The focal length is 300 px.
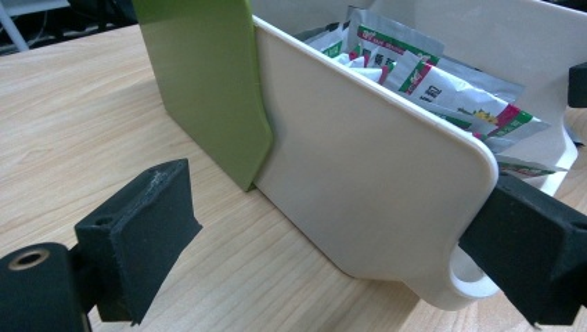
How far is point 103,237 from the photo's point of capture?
0.060 meters

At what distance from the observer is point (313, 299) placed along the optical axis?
0.155 meters

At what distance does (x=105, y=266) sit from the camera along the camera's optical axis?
0.062m

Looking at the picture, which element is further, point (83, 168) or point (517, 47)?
point (83, 168)

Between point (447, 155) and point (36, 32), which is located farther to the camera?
point (36, 32)

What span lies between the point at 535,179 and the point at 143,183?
0.527 ft

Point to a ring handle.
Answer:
(465, 275)

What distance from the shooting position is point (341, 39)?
18.5 cm

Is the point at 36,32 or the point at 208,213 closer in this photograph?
the point at 208,213

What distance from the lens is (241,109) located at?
147mm

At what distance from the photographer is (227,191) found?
0.202 m

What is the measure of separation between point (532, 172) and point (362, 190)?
0.284ft

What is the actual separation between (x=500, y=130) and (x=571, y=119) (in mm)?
195

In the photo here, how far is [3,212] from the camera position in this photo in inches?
7.26

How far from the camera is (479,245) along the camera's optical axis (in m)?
0.076

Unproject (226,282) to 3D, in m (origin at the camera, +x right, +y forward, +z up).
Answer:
(-0.036, 0.159, -0.062)

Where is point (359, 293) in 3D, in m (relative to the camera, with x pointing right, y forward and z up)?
(0.035, 0.158, -0.067)

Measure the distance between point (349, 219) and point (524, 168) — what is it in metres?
0.081
